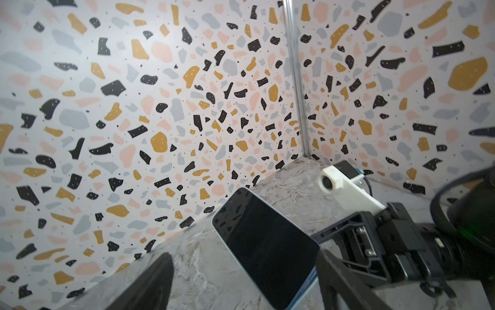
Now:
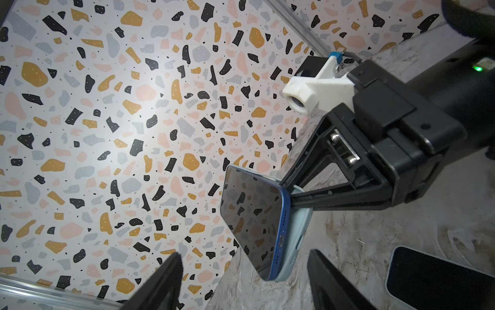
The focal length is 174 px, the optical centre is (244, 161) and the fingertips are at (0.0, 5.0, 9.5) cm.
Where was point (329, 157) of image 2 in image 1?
[337, 236]
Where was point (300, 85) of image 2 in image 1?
[339, 176]
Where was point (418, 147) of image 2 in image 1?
[418, 270]
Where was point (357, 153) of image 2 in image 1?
[376, 251]
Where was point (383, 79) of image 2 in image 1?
[410, 222]
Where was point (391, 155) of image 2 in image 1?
[405, 266]
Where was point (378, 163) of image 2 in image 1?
[390, 265]
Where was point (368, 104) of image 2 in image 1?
[400, 230]
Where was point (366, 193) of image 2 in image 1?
[375, 279]
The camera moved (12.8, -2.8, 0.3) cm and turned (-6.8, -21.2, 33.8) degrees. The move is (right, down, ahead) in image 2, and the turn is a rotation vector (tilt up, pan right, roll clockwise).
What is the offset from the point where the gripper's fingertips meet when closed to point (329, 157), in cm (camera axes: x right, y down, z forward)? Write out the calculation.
Match in image 1: (337, 236)
Lens distortion: small
Without the rotation = (337, 236) rotated by (6.8, 21.2, -33.8) degrees = (473, 129)
Parallax in x = 473 − 329 = 144 px
Pixels from centre = 473 − 244 = 229 px
Depth = (focal length × move right − pixels from centre × move ahead) / parallax = (174 × 12.8 − 229 × 0.3) / 144 = (2227.2 − 68.7) / 144 = 2158.5 / 144 = 15.0 cm
Right of the camera = (x − centre x) × depth / focal length = (329 − 244) × 15.0 / 174 = 7.3 cm
Down from the camera = (y − centre y) × depth / focal length = (157 − 161) × 15.0 / 174 = -0.3 cm
Offset = (right, down, depth) − fingertips = (7.3, -0.3, 15.0) − (0.0, 5.0, 9.5) = (7.3, -5.3, 5.5) cm
If I closed now, would that point be between the fingertips? no
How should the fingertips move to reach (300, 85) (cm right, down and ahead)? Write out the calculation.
Match in image 1: (339, 176)
Lens distortion: small
Without the rotation = (339, 176) rotated by (6.8, 21.2, -33.8) degrees = (430, 58)
Parallax in x = 430 − 300 = 130 px
Pixels from centre = 430 − 244 = 186 px
Depth = (focal length × move right − pixels from centre × move ahead) / parallax = (174 × 12.8 − 186 × 0.3) / 130 = (2227.2 − 55.8) / 130 = 2171.4 / 130 = 16.7 cm
Right of the camera ≈ 5.4 cm
Down from the camera ≈ -6.9 cm
Offset = (right, down, depth) − fingertips = (5.4, -6.9, 16.7) − (0.0, 5.0, 9.5) = (5.4, -11.9, 7.2) cm
If I closed now, would that point be between the fingertips? no
